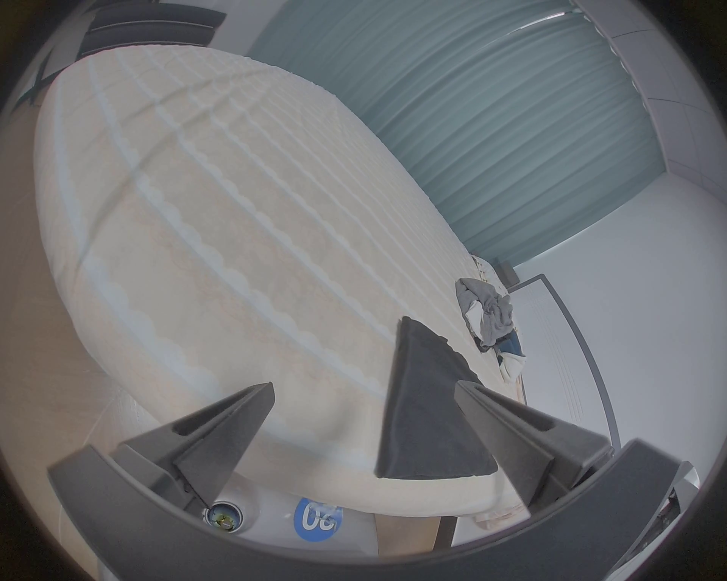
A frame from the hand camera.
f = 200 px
(1) Is it the case that point column 250, row 223 is closer to the camera than point column 483, row 221? Reply YES or NO.
Solution: YES
(2) how far away is point column 216, row 345 from the camera in this shot
Report lengths in cm.
Solution: approx. 11.7 centimetres
(3) Give me the range from the camera to point column 300, row 285. Report lengths in cm.
Solution: approx. 19.6 centimetres
(4) depth of point column 488, row 224
Report lengths in cm.
Solution: approx. 143.5 centimetres
(5) hey which is further back, point column 402, row 277 or point column 532, row 299
Solution: point column 532, row 299
(6) Using depth, how far is point column 216, row 345 from point column 488, row 224 in cm?
Solution: approx. 186.3 centimetres
(7) How far apart, point to point, are point column 483, row 221 and point column 250, row 223 in cm?
Solution: approx. 176.9 centimetres
